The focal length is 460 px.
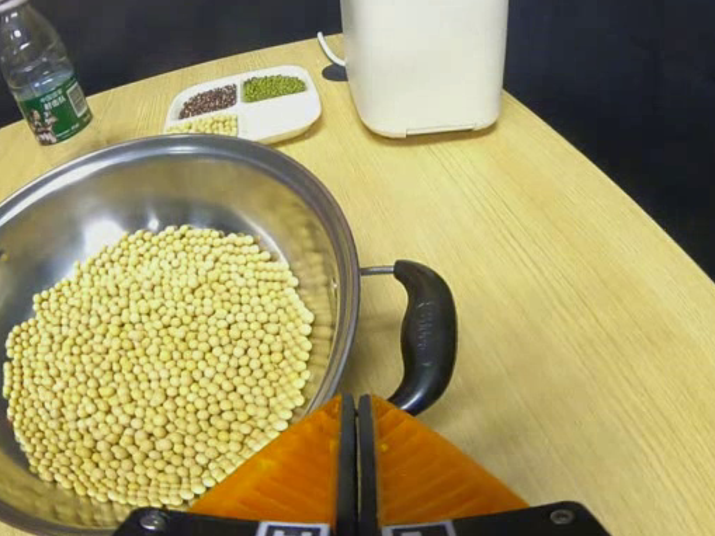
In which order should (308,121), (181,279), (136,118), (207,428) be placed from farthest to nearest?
(136,118) > (308,121) > (181,279) > (207,428)

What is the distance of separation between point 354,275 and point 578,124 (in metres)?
0.729

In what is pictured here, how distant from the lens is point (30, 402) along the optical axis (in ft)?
0.650

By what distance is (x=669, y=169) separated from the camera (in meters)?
0.606

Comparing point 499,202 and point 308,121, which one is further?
point 308,121

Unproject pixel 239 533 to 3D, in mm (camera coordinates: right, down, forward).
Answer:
(-22, 59, 70)

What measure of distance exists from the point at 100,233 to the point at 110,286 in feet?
0.164

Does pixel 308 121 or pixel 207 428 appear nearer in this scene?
pixel 207 428

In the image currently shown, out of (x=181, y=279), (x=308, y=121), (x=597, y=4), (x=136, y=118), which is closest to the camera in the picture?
(x=181, y=279)

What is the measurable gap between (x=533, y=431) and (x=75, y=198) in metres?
0.317

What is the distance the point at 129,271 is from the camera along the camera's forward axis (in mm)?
261

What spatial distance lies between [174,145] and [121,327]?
0.135 m

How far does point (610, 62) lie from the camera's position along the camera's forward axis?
1.922 ft

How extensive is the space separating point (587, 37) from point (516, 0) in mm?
145

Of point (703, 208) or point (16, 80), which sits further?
point (703, 208)

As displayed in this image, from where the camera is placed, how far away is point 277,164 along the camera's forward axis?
0.246 metres

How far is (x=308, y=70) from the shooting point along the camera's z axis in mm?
477

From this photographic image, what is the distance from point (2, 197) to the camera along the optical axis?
0.374m

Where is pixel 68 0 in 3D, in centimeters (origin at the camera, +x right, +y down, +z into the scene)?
(-43.0, -42.4, 44.2)

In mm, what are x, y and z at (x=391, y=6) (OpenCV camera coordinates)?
(24, -201, 259)

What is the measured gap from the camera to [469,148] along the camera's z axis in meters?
0.347

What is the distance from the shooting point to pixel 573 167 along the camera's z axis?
0.320m

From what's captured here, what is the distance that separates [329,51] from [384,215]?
33.0 centimetres
